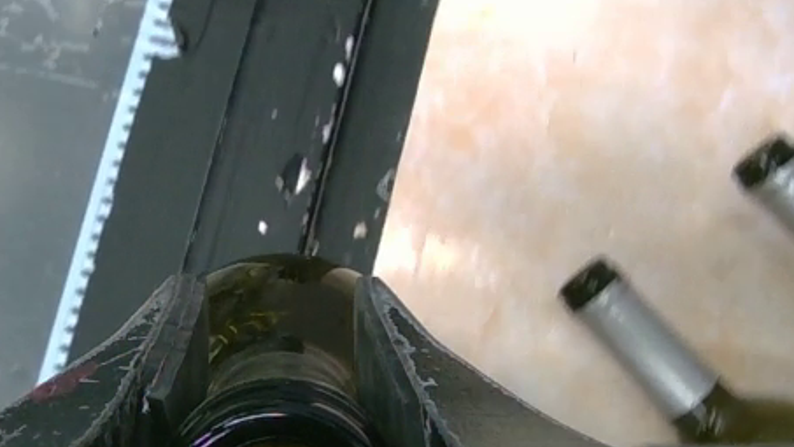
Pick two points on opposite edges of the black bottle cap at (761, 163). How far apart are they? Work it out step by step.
Real size ≈ 2.7 cm
Edges: (738, 181), (793, 141)
Size in the image = √((793 - 738)² + (181 - 141)²) = 68 px
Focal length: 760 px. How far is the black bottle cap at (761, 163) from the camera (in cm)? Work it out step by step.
Depth = focal length × real size / size in the image = 760 × 2.7 / 68 = 30.2 cm
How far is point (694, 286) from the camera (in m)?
0.377
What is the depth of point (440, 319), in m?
0.399
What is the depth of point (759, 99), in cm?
38.5
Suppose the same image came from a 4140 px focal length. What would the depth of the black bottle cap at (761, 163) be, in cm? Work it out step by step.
Depth = focal length × real size / size in the image = 4140 × 2.7 / 68 = 164.4 cm
